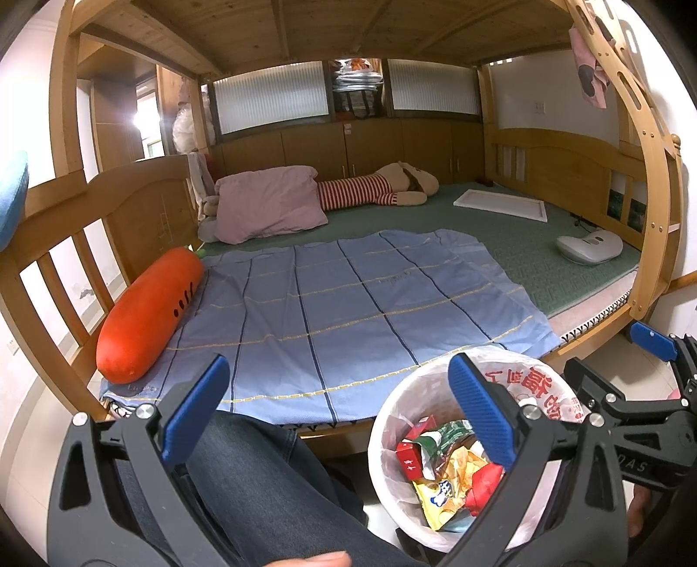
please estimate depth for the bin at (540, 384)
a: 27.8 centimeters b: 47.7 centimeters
a: 27.8 centimeters

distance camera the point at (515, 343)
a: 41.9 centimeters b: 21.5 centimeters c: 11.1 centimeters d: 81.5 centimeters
a: 41.9 centimeters

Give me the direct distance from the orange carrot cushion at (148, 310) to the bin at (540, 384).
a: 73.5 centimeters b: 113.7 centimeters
a: 73.5 centimeters

